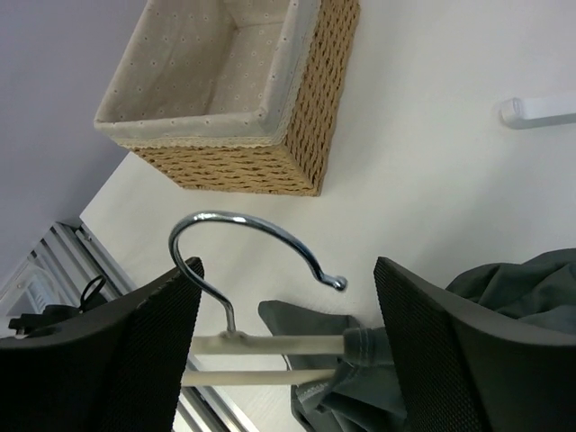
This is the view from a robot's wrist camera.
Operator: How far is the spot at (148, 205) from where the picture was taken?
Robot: 61 cm
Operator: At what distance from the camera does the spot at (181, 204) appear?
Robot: 58 cm
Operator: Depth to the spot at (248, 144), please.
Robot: 38 cm
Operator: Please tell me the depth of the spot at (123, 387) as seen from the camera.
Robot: 8 cm
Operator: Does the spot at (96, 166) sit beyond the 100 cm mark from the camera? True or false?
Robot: False
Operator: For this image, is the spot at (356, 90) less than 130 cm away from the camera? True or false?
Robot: True
